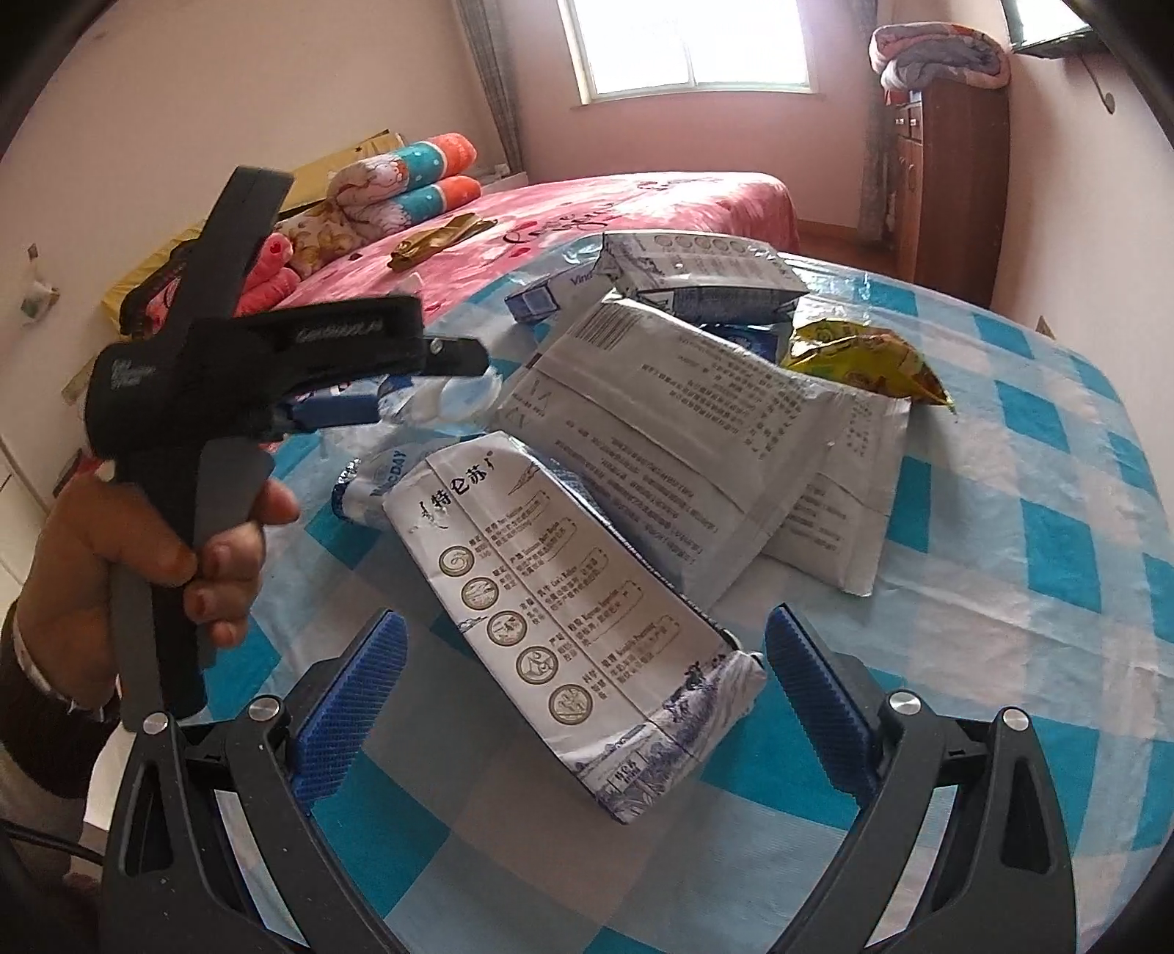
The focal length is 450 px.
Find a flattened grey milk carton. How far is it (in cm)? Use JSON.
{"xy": [580, 617], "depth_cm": 11.6}
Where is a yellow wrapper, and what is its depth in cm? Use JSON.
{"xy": [866, 353], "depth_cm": 17.3}
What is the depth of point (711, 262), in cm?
22.1
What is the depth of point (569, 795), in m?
0.111
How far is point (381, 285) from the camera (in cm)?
95.2
